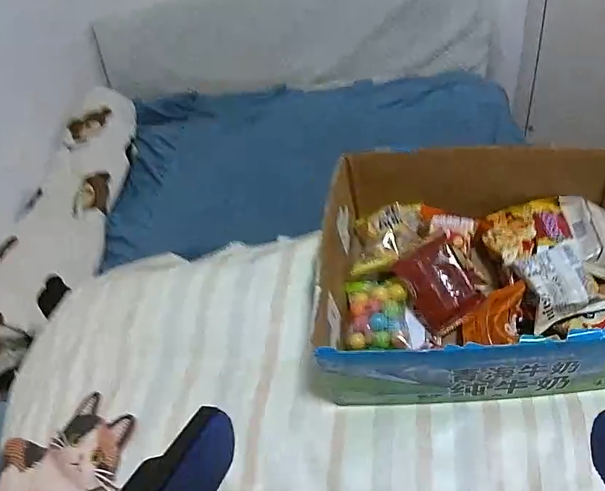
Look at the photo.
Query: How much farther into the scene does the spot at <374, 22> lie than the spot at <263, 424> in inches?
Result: 41.5 inches.
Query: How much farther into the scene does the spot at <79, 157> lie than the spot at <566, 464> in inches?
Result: 38.8 inches.
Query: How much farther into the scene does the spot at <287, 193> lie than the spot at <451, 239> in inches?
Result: 27.2 inches.
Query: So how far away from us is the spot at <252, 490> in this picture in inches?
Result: 14.4 inches.
